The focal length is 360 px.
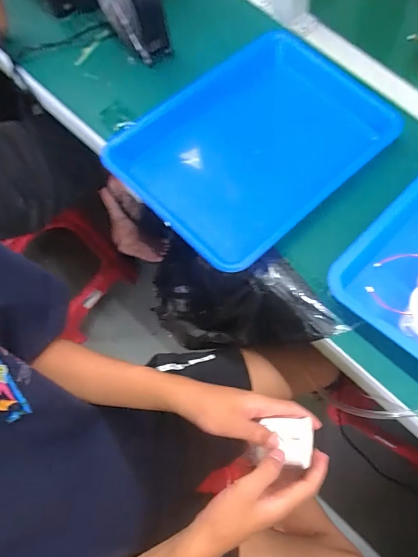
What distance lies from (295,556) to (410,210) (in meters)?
0.55

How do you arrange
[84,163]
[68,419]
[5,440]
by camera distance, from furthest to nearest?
[84,163]
[68,419]
[5,440]

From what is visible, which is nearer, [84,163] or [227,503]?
[227,503]

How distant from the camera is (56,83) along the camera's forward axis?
66.1 centimetres

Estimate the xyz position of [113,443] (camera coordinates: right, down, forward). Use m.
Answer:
(-0.106, 0.203, 0.425)

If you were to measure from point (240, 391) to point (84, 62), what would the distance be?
0.55m

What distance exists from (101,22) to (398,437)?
1.00 metres

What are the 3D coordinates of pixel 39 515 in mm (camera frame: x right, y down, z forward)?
(-134, 201, 296)

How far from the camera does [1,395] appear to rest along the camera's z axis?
12.67 inches

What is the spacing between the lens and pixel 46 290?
447 millimetres

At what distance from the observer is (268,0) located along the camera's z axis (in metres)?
0.70

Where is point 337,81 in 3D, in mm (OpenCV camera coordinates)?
(198, -265, 574)

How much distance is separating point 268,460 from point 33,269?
0.31m

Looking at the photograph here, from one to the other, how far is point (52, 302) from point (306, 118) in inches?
16.91

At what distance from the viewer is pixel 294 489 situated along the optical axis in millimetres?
335

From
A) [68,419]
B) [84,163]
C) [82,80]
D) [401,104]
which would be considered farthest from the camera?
[84,163]

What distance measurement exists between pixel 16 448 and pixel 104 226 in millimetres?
925

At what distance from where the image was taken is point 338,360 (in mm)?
423

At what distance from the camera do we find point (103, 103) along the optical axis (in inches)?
24.83

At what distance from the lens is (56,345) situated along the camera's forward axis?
453mm

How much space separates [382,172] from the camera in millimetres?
470

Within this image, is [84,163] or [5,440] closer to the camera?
[5,440]
